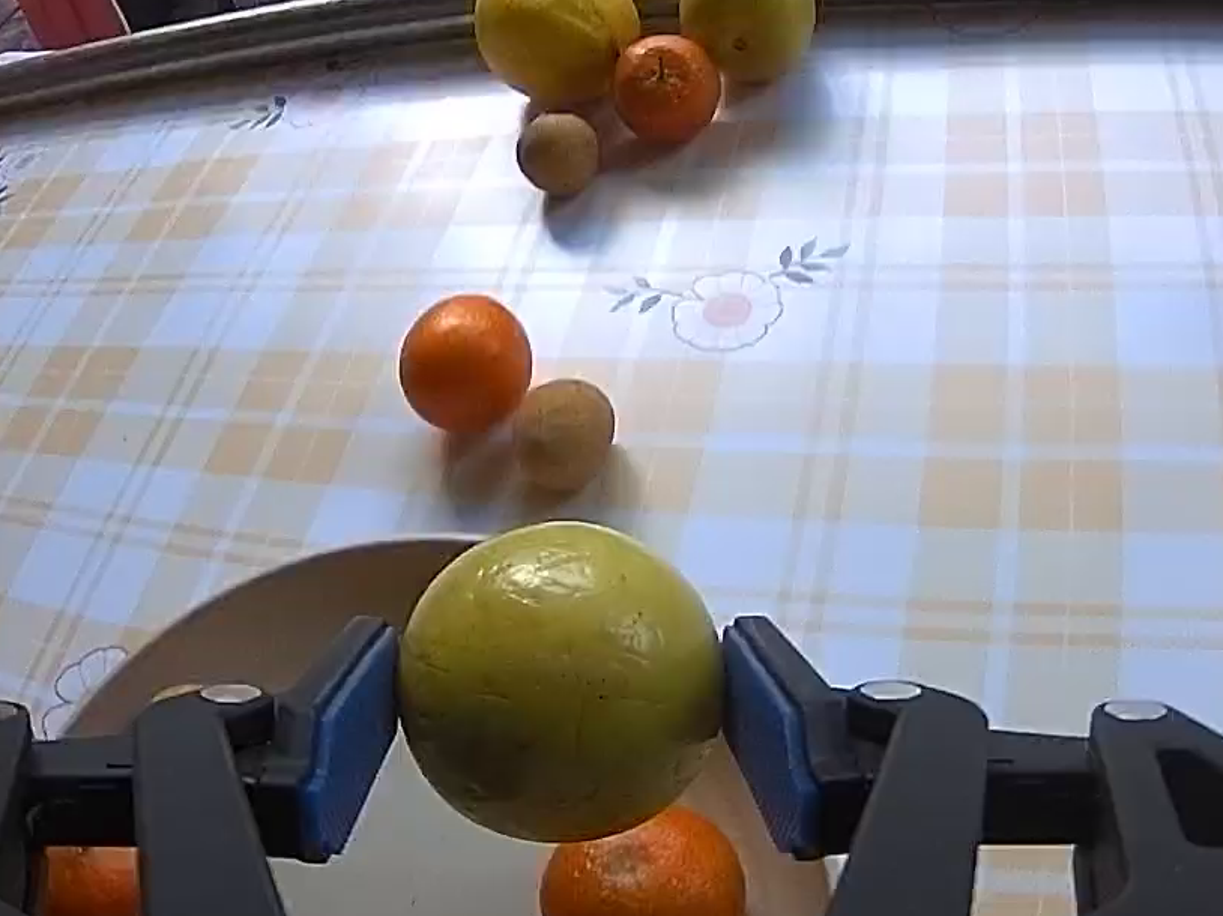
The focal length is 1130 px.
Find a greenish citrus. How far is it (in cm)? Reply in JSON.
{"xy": [561, 679], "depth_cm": 12.7}
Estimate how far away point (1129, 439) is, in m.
0.24
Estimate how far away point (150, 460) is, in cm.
34.5
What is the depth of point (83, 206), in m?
0.47
